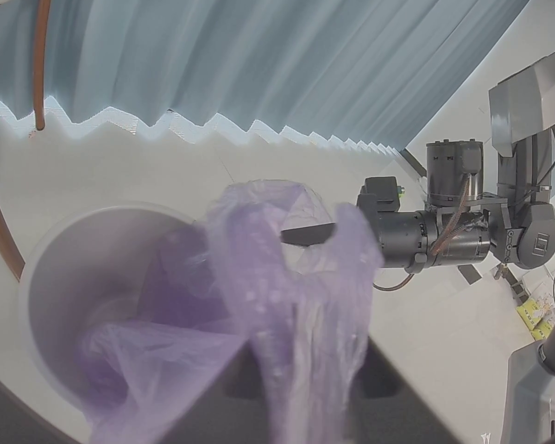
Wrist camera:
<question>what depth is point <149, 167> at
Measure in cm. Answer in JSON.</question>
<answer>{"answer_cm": 60.2}</answer>
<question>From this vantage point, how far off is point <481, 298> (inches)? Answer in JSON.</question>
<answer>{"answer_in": 48.7}</answer>
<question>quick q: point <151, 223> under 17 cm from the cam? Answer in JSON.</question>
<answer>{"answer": false}</answer>
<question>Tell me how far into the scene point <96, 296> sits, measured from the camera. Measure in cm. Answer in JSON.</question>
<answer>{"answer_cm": 32.9}</answer>
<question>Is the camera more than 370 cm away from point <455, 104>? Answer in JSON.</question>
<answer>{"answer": false}</answer>
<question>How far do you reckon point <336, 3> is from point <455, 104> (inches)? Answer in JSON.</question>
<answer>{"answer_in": 83.7}</answer>
